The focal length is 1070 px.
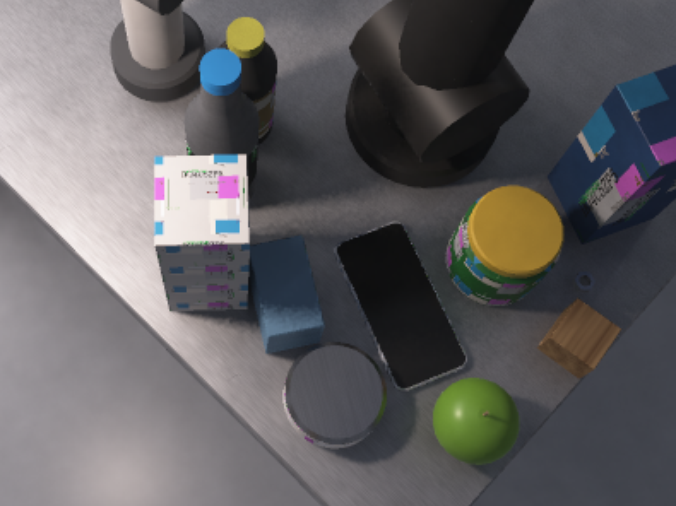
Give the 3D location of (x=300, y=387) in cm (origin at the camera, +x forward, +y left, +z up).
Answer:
(89.2, 3.2, -11.1)

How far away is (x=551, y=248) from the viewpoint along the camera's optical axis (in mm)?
883

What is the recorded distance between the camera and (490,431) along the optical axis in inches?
34.21

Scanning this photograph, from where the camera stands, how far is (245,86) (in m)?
0.871

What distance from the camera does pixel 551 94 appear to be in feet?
3.393

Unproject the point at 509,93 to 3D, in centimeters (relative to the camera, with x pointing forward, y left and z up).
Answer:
(87.4, -13.8, 12.9)

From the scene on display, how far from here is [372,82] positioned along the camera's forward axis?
0.916m

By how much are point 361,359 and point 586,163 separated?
0.252 metres

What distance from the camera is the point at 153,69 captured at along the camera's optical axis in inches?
38.05

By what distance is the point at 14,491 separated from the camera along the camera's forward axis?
1.679m

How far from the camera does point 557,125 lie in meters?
1.025

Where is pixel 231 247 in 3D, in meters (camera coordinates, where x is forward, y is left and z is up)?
(0.769, 0.076, 0.004)

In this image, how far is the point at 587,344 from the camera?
0.918 meters
